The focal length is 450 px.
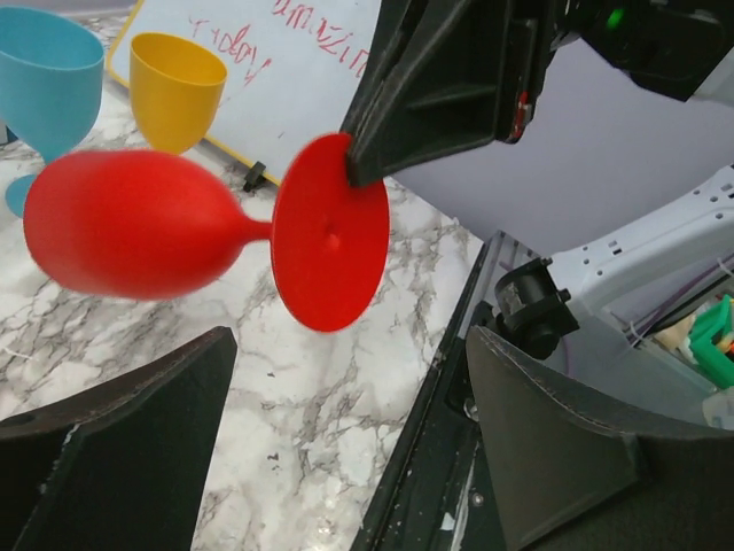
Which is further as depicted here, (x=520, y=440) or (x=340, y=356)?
(x=340, y=356)

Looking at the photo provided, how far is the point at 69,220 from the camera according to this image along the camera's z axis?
199 millimetres

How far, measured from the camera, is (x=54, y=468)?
64 millimetres

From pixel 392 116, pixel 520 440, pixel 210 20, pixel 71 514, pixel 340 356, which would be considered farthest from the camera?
pixel 210 20

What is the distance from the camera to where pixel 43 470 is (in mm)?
62

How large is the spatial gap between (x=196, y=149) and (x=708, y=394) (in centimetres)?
91.5

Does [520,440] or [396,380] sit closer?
[520,440]

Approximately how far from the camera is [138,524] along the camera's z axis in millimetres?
87

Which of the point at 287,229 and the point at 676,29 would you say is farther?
the point at 676,29

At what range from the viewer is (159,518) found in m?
0.096

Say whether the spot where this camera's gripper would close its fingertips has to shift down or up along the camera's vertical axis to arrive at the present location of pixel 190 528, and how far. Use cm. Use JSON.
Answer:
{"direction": "down", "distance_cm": 4.4}

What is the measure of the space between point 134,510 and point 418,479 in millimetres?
385

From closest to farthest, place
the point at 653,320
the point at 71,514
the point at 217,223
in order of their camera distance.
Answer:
the point at 71,514 → the point at 217,223 → the point at 653,320

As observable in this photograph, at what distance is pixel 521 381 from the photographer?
0.097 meters

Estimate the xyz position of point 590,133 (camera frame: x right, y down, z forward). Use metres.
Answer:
(0.331, -0.222, 0.673)

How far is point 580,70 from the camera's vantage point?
63.2 cm

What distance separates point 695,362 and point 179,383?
37.58 inches

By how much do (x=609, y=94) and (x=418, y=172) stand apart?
31.4 centimetres

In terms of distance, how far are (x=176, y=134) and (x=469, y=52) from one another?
328 mm

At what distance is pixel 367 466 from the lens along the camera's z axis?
0.415m

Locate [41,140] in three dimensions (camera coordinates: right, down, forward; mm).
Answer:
(-277, -118, 374)

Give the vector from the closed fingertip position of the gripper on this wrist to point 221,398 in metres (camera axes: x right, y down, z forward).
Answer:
(-0.039, 0.017, -0.012)

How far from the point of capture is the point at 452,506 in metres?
0.426

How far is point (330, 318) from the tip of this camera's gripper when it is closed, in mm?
28

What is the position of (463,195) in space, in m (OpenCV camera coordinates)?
(0.165, -0.151, 0.796)

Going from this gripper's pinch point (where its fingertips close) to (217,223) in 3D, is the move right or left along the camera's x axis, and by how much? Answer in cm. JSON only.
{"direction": "left", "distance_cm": 6.0}
